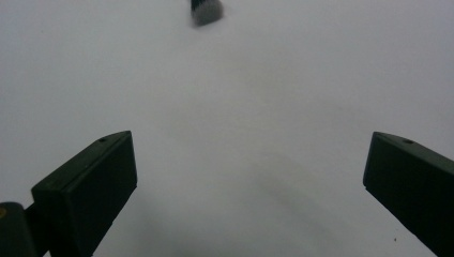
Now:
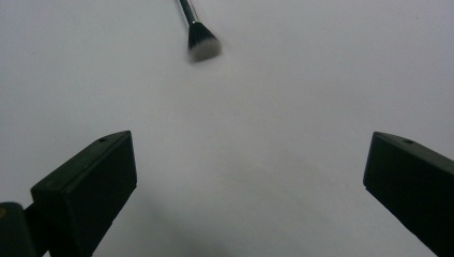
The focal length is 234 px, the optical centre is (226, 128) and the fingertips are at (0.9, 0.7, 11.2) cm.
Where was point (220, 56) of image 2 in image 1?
[222, 19]
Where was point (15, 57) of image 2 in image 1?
[24, 35]
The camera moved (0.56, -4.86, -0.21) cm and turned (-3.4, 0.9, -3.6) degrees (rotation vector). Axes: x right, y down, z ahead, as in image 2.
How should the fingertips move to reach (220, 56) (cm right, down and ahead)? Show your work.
In image 1: (222, 19)
Lens distortion: small
Without the rotation = (222, 19) rotated by (3.4, -0.9, 3.6) degrees = (226, 1)
Disparity in y = 1 - 56 = -55 px
Pixels from centre = 1 - 128 = -127 px
Depth = (focal length * move down - pixels from centre * move ahead) / disparity = (234 * (-4.86) - (-127) * (-0.21)) / (-55) = (-1137.24 - 26.67) / (-55) = -1163.91 / (-55) = 21.2 cm
Right of the camera = (x - centre x) * depth / focal length = (220 - 226) * 21.2 / 234 = -0.5 cm
Down from the camera = (y - centre y) * depth / focal length = (56 - 128) * 21.2 / 234 = -6.5 cm
Offset = (right, down, depth) - fingertips = (-0.5, -6.5, 21.2) - (0.9, 0.7, 11.2) = (-1.4, -7.2, 10.0) cm
Between the fingers? no
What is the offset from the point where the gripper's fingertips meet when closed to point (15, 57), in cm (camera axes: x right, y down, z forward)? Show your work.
In image 1: (24, 35)
Lens distortion: small
Without the rotation = (24, 35) rotated by (3.4, -0.9, 3.6) degrees = (19, 4)
Disparity in y = 4 - 57 = -53 px
Pixels from centre = 4 - 128 = -124 px
Depth = (focal length * move down - pixels from centre * move ahead) / disparity = (234 * (-4.86) - (-124) * (-0.21)) / (-53) = (-1137.24 - 26.04) / (-53) = -1163.28 / (-53) = 21.9 cm
Right of the camera: about -20.0 cm
Down from the camera: about -6.7 cm
Offset = (right, down, depth) - fingertips = (-20.0, -6.7, 21.9) - (0.9, 0.7, 11.2) = (-20.9, -7.4, 10.7) cm
Between the fingers? no
